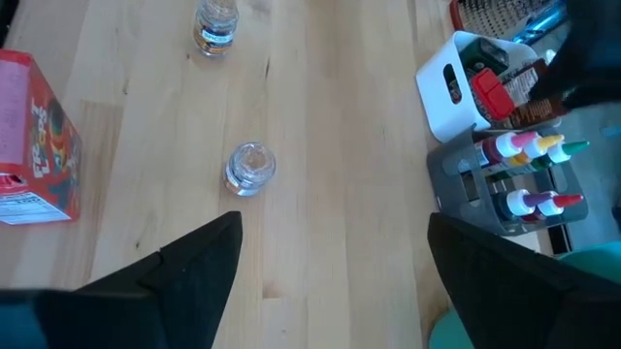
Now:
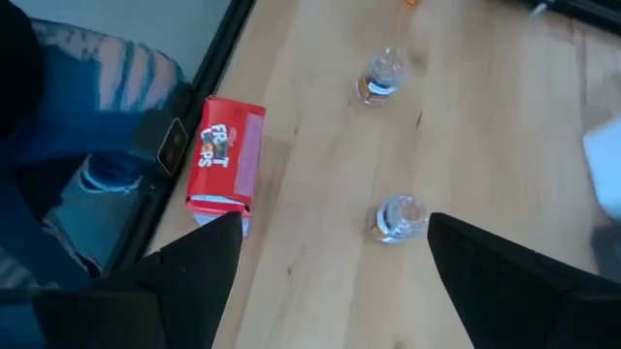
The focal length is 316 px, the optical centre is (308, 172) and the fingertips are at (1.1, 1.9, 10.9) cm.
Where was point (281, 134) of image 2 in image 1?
[108, 96]
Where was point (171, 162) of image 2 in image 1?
out of view
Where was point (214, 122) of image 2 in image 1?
out of view
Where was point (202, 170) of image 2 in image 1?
out of view
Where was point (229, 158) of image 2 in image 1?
out of view
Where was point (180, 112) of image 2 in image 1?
out of view
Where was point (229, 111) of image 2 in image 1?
out of view
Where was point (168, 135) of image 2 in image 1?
out of view
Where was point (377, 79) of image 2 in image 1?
[210, 26]
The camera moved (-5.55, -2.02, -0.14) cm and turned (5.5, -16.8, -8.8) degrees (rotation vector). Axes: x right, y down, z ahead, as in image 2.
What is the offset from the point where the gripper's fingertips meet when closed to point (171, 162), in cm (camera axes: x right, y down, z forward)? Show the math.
Match in image 1: out of view, so can't triangulate
Estimated depth ≈ 28.2 cm
Right of the camera = (x - centre x) · depth / focal length = (171 - 308) · 28.2 / 316 = -12.2 cm
Down from the camera = (y - centre y) · depth / focal length = (162 - 172) · 28.2 / 316 = -0.9 cm
From the fingertips = (right, down, depth) - fingertips = (-12.2, -0.9, 28.2) - (1.1, 1.9, 10.9) = (-13.3, -2.8, 17.3) cm
If I closed now, would that point be between the fingertips? no
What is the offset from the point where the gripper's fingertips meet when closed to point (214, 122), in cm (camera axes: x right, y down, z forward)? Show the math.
Match in image 1: out of view, so can't triangulate
Estimated depth ≈ 19.5 cm
Right of the camera = (x - centre x) · depth / focal length = (214 - 308) · 19.5 / 316 = -5.8 cm
Down from the camera = (y - centre y) · depth / focal length = (122 - 172) · 19.5 / 316 = -3.1 cm
From the fingertips = (right, down, depth) - fingertips = (-5.8, -3.1, 19.5) - (1.1, 1.9, 10.9) = (-6.9, -5.0, 8.6) cm
If I closed now, would that point be between the fingertips? no
